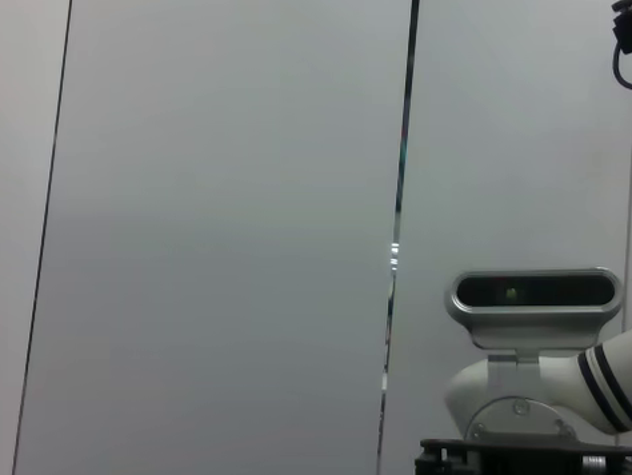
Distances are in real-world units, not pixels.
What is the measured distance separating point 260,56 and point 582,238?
15.38 inches

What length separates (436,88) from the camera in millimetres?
878

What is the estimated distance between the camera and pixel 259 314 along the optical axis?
2.839 ft

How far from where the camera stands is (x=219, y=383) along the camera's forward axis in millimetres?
863

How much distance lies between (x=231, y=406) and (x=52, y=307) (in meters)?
0.22

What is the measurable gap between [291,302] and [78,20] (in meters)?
0.39

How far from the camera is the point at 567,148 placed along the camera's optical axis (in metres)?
0.88

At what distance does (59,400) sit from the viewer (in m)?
0.86

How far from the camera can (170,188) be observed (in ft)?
2.87

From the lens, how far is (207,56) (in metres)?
0.88

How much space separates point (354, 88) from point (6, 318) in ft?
1.43

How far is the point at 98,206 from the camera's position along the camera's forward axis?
876 millimetres

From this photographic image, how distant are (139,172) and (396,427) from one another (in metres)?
0.39

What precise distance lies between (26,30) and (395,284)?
0.46 meters

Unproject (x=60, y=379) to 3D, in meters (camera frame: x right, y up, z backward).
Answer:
(-0.275, -0.153, -0.867)

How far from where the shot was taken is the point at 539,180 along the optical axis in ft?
2.87

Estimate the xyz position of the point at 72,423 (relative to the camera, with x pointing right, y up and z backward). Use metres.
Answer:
(-0.261, -0.200, -0.864)

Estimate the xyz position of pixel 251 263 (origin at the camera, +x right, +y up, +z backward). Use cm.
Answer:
(-6.9, -2.8, -86.8)
